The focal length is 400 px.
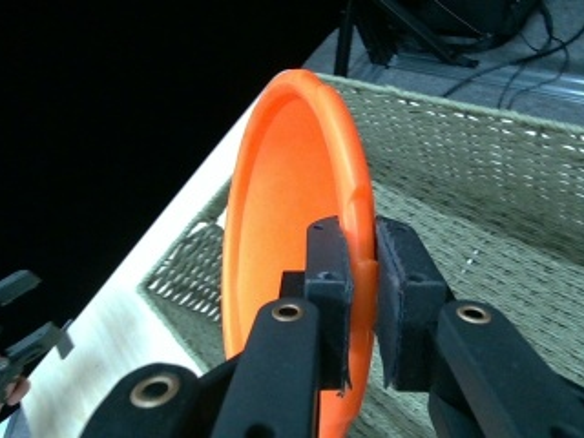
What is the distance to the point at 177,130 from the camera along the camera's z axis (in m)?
1.254

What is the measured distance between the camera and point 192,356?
289 millimetres

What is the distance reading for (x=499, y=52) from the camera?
1.349 m

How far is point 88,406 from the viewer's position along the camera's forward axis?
0.486 meters

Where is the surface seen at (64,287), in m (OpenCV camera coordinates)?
(-0.651, 0.197, 1.180)

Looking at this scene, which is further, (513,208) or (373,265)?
(513,208)

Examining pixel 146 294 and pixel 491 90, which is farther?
pixel 491 90

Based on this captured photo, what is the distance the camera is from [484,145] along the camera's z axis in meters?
0.291

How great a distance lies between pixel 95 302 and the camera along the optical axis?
583 millimetres

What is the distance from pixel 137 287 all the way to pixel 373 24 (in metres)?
1.350

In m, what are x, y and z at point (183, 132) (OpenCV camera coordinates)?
(-0.338, -0.272, 1.268)

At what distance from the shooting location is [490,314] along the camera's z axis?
0.219 ft

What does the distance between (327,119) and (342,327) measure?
6.9 centimetres

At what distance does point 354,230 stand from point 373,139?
0.330m

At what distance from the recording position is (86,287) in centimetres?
123.4

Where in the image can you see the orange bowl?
(291, 219)

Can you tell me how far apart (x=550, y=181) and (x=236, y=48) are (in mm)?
1209

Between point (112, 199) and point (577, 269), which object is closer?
point (577, 269)
